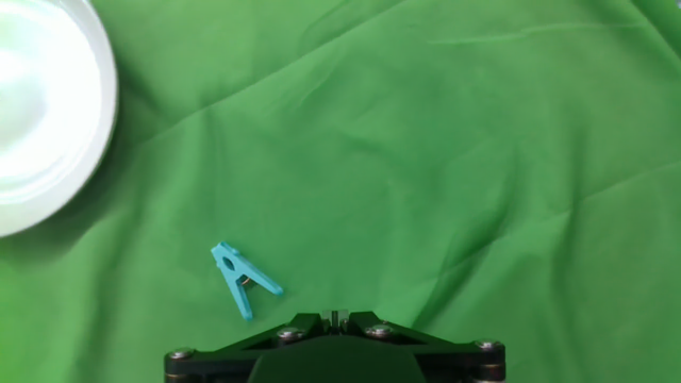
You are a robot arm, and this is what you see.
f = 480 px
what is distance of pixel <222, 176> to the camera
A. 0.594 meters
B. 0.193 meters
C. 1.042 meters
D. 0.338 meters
D
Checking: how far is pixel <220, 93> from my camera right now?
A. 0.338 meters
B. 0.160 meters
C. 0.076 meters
A
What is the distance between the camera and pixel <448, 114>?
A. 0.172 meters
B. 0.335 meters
B
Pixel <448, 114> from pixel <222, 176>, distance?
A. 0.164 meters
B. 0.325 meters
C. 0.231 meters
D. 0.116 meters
A
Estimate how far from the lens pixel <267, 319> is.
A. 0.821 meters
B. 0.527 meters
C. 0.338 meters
C
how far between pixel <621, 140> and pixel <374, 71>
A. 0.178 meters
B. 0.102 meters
A
